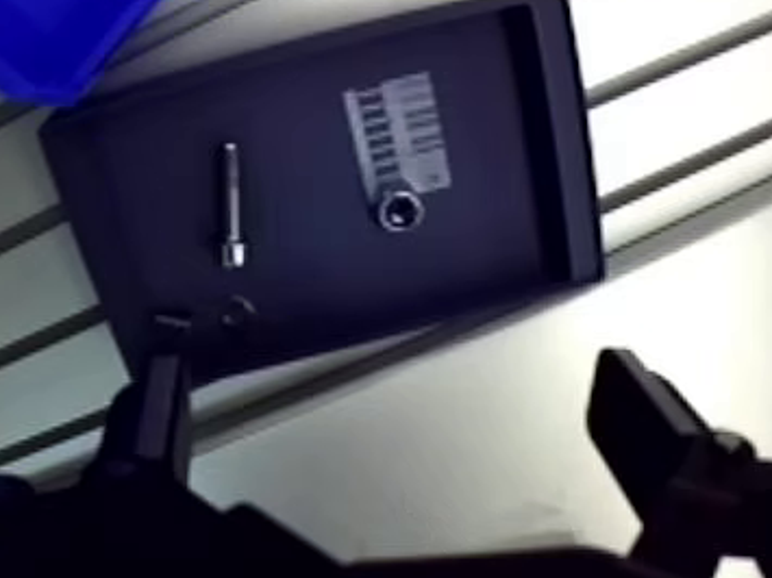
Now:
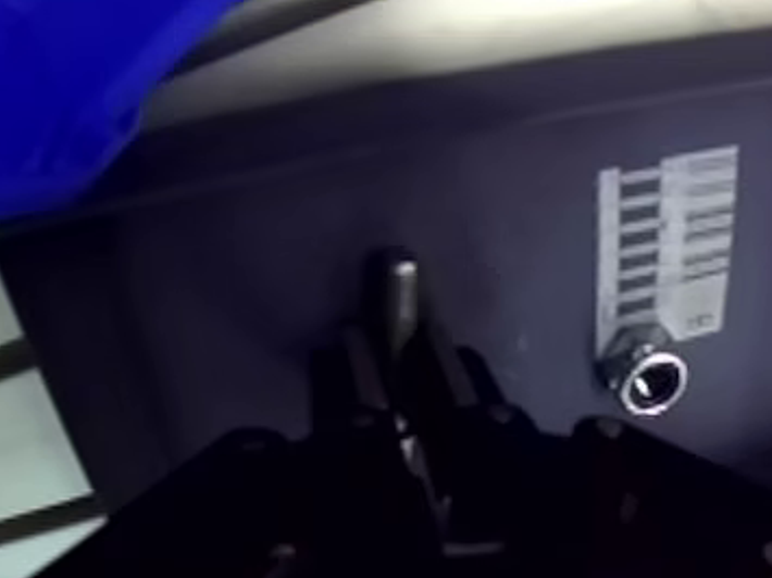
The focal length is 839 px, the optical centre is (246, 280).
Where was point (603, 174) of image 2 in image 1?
[345, 93]
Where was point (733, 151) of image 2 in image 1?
[426, 74]
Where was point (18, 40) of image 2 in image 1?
[45, 45]
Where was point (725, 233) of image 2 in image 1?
[435, 123]
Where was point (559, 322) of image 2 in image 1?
[339, 181]
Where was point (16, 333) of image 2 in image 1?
[54, 197]
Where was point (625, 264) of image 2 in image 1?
[372, 144]
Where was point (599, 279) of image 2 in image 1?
[358, 154]
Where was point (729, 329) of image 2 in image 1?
[457, 184]
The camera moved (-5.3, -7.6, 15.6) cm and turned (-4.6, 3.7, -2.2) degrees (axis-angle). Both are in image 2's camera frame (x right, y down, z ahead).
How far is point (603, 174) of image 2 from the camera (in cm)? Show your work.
In image 1: (345, 93)
Lens distortion: too large to triangulate
Estimated depth ≈ 16.3 cm
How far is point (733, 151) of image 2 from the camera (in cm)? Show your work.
In image 1: (426, 74)
Lens distortion: too large to triangulate
Estimated depth ≈ 16.1 cm
